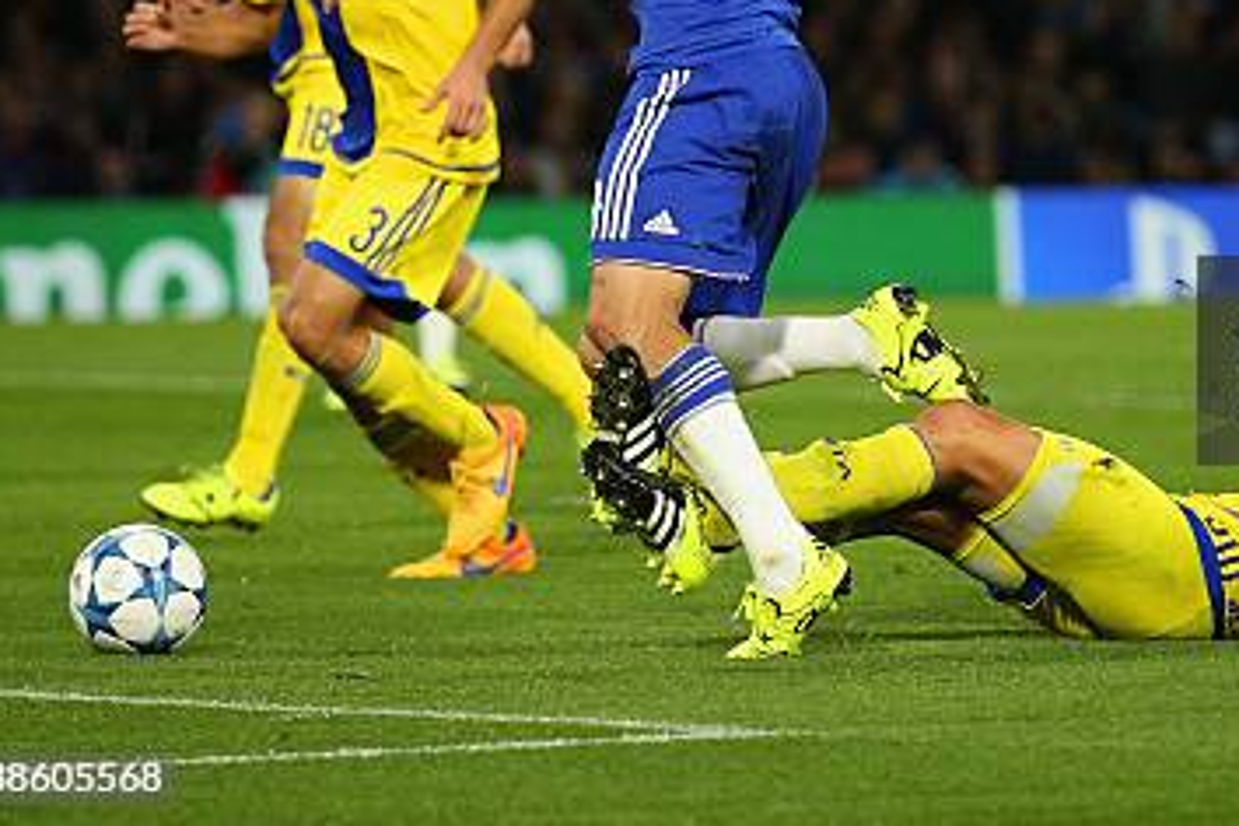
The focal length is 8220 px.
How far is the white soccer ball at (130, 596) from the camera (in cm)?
1878.1
